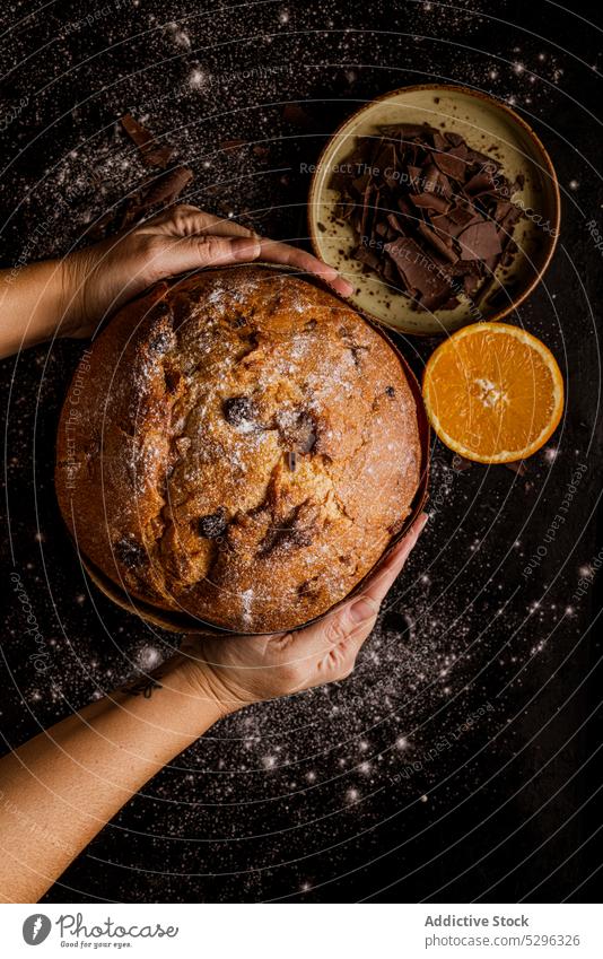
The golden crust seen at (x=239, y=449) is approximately 7.2 inches in width.
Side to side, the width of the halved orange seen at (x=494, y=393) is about 3.3 inches.
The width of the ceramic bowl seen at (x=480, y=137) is 5.5 inches.
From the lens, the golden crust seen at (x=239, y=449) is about 19.2 inches away.
